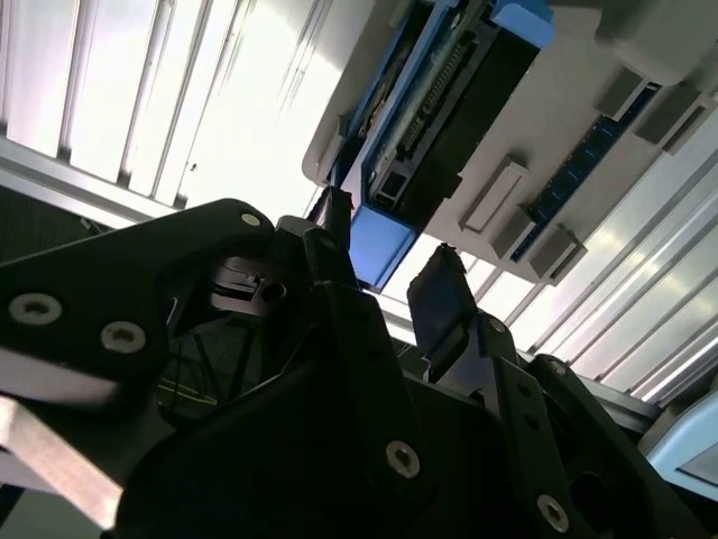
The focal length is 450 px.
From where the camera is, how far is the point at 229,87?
0.279 m

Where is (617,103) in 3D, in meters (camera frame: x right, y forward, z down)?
(0.155, 0.261, -0.097)

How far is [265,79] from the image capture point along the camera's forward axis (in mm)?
277

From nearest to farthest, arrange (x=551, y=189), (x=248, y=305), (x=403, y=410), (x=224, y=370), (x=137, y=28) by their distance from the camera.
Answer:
(x=403, y=410), (x=248, y=305), (x=137, y=28), (x=551, y=189), (x=224, y=370)

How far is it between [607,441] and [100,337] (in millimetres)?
101

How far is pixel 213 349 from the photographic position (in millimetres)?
1382

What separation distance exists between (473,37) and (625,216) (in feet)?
0.867

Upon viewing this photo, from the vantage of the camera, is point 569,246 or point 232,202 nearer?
point 232,202

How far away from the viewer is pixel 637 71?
143 mm

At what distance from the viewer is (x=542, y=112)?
28.0 centimetres

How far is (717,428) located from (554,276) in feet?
0.784

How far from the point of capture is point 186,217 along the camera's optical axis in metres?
0.095

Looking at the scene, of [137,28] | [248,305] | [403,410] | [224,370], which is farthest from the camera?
[224,370]

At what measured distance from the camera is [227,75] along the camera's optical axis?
276 millimetres

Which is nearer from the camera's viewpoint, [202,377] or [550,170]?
[550,170]

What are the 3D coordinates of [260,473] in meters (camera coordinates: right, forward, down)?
(-0.013, 0.061, 0.029)

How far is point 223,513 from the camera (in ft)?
0.181

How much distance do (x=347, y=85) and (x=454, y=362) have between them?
0.210 metres

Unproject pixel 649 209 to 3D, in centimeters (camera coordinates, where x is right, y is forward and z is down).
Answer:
(21.6, 32.6, -4.3)

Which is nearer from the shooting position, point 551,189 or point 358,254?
point 358,254

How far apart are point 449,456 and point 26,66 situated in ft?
1.090

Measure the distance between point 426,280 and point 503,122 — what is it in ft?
0.582

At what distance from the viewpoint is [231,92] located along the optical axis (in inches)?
11.06
